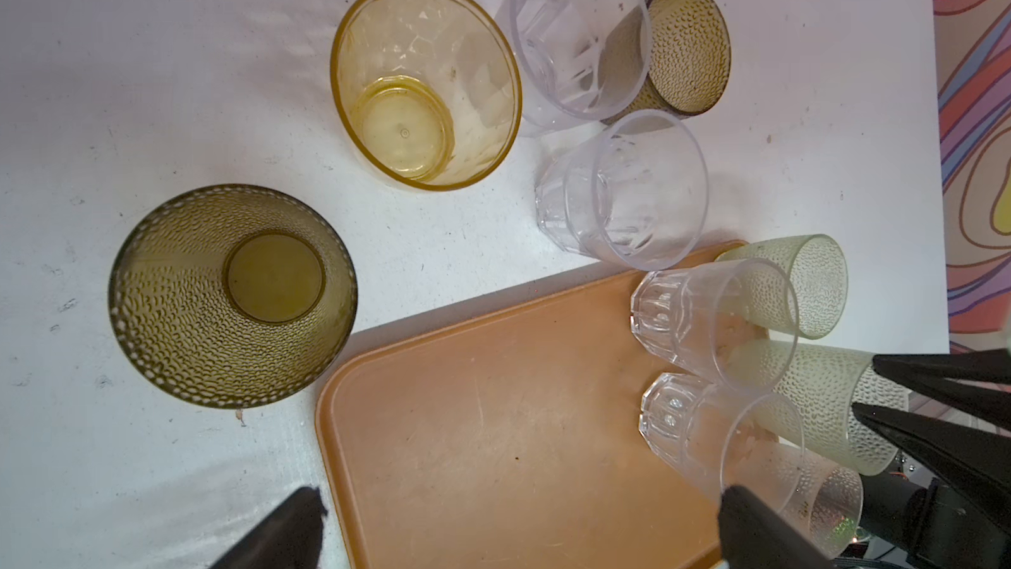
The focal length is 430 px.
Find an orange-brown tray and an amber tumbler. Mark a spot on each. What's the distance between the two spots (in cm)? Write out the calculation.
Orange-brown tray: at (523, 526), depth ~ 31.2 cm
Amber tumbler: at (232, 286), depth ~ 23.1 cm
Difference in the image plane ~ 23.0 cm
Depth difference = 31.2 - 23.1 = 8.1 cm
Straight-line distance = sqrt(difference in the image plane**2 + depth difference**2) = sqrt(23.0**2 + 8.1**2) = 24.4 cm
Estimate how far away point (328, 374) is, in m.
0.255
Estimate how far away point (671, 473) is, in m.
0.370
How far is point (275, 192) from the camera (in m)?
0.157
